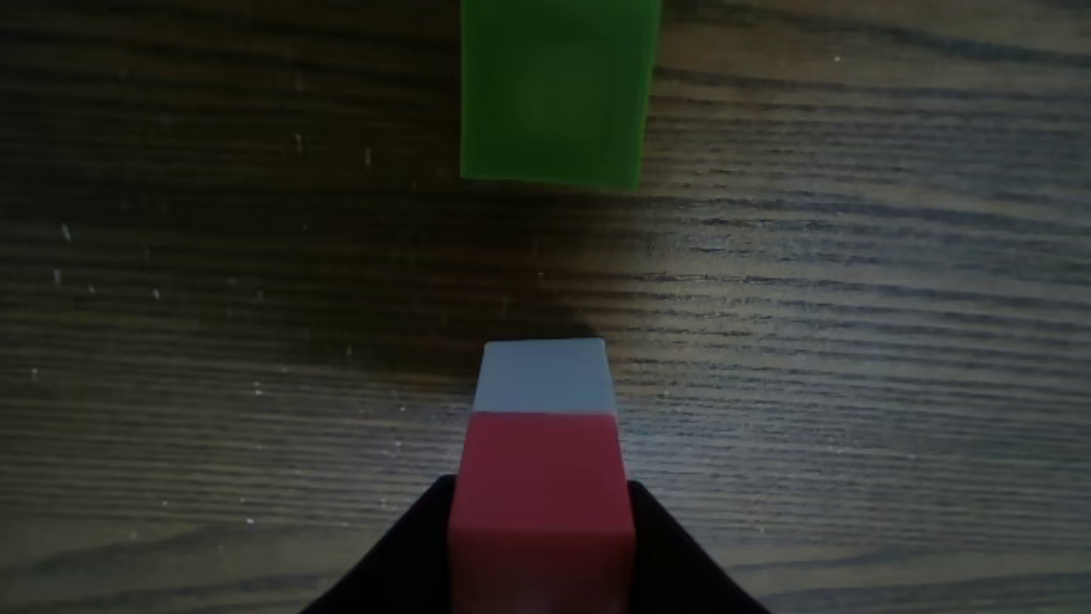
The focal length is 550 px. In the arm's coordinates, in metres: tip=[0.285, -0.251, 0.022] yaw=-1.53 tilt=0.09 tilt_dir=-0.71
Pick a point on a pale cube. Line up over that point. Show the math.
Pale cube: pixel (542, 376)
Spot straight below the gripper: (534, 512)
Error right in the picture ≈ 0.002 m
Error up in the picture ≈ 0.016 m
Picture right, in the arm's axes = (cos(yaw), sin(yaw)) = (cos(-1.53), sin(-1.53)) = (0.041, -0.999)
Picture up, in the arm's axes = (-sin(yaw), cos(yaw)) = (0.999, 0.041)
Move = error right · picture right + error up · picture up = 0.002 · (0.041, -0.999) + 0.016 · (0.999, 0.041) = (0.016, -0.001) m
New position = tip + move = (0.285, -0.251) + (0.016, -0.001) = (0.301, -0.252) m
Length of the move = √(0.016² + (-0.001)²) = 0.016 m
Lined up before moving (within 0.02 m)? 0.016 < 0.02, so yes
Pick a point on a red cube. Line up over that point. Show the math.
Red cube: pixel (541, 486)
Spot straight below the gripper: (534, 512)
Error right in the picture ≈ 0.001 m
Error up in the picture ≈ 0.014 m
Picture right, in the arm's axes = (cos(yaw), sin(yaw)) = (cos(-1.53), sin(-1.53)) = (0.041, -0.999)
Picture up, in the arm's axes = (-sin(yaw), cos(yaw)) = (0.999, 0.041)
Move = error right · picture right + error up · picture up = 0.001 · (0.041, -0.999) + 0.014 · (0.999, 0.041) = (0.014, 0.000) m
New position = tip + move = (0.285, -0.251) + (0.014, 0.000) = (0.299, -0.251) m
Length of the move = √(0.014² + 0.000²) = 0.014 m
Lined up before moving (within 0.02 m)? 0.014 < 0.02, so yes
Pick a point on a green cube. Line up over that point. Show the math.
Green cube: pixel (554, 86)
Spot straight below the gripper: (534, 512)
Error right in the picture ≈ 0.003 m
Error up in the picture ≈ 0.069 m
Picture right, in the arm's axes = (cos(yaw), sin(yaw)) = (cos(-1.53), sin(-1.53)) = (0.041, -0.999)
Picture up, in the arm's axes = (-sin(yaw), cos(yaw)) = (0.999, 0.041)
Move = error right · picture right + error up · picture up = 0.003 · (0.041, -0.999) + 0.069 · (0.999, 0.041) = (0.069, 0.000) m
New position = tip + move = (0.285, -0.251) + (0.069, 0.000) = (0.354, -0.251) m
Length of the move = √(0.069² + 0.000²) = 0.069 m
Lined up before moving (within 0.02 m)? 0.069 ≥ 0.02, so no
